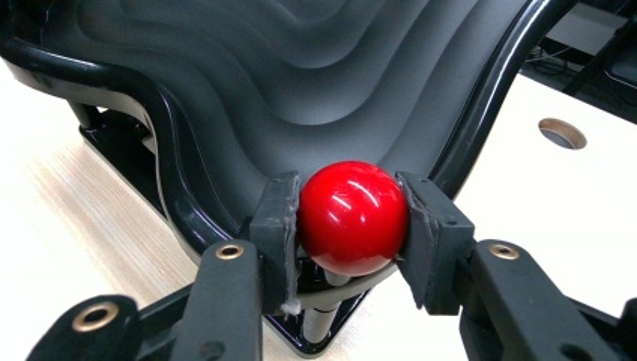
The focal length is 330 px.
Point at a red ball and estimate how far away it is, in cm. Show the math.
Location: (352, 206)
Endpoints: (353, 161), (353, 276)
Span in the image = 276 - 161 = 115 px
Real span ~ 3.2 cm
Distance from the camera = focal length * real span / span in the image = 330 * 3.2 / 115 = 9.2 cm
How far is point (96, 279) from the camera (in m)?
0.212
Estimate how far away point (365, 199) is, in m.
0.087
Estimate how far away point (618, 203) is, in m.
0.298
